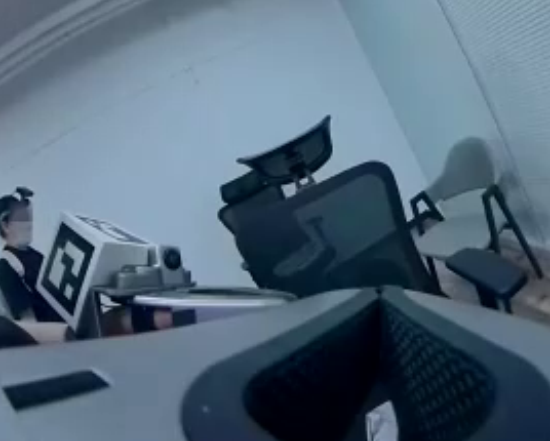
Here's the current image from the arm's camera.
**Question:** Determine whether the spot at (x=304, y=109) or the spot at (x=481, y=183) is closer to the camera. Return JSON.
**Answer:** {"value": "spot at (x=481, y=183)"}

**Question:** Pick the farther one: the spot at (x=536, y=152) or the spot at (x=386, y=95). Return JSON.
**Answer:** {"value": "spot at (x=386, y=95)"}

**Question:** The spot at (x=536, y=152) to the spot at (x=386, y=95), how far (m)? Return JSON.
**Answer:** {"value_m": 1.38}

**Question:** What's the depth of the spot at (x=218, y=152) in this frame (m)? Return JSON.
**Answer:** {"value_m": 2.50}

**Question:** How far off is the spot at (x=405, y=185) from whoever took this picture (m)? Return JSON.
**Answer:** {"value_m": 2.30}

